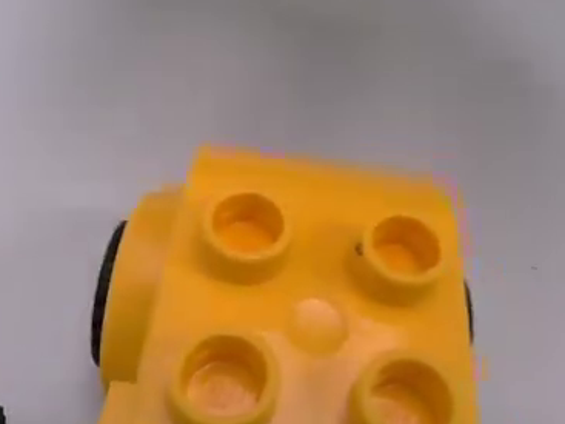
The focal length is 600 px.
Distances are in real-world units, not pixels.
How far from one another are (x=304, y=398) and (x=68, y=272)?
0.239 feet

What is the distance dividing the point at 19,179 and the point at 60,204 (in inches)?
0.46

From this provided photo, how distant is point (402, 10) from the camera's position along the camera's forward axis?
198 mm

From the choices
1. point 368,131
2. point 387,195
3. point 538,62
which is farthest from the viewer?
point 538,62

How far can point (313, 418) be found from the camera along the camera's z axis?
0.068 metres

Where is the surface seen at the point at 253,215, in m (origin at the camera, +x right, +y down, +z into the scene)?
(-0.004, 0.000, 0.082)

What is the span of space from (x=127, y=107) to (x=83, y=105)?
1.0 centimetres

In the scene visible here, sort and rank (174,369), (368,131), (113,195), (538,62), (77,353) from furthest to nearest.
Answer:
(538,62)
(368,131)
(113,195)
(77,353)
(174,369)

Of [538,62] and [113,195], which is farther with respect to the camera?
[538,62]

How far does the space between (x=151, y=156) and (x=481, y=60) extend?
109mm

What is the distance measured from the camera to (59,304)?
12.0 cm

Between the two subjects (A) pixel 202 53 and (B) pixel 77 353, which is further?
(A) pixel 202 53

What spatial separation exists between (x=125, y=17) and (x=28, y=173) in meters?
0.061

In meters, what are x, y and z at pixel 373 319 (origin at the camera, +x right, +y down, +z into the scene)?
(0.012, 0.014, 0.077)

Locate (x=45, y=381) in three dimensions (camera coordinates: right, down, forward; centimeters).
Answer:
(-4.3, 3.1, 11.1)

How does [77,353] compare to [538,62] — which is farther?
[538,62]

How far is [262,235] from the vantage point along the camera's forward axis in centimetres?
8.2

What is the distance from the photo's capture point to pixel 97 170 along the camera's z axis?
141 mm

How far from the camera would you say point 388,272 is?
0.077 meters

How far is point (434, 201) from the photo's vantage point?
0.292 ft

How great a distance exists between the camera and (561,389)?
0.125 metres

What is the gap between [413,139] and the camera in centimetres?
16.2

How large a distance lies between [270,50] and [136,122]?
48 millimetres
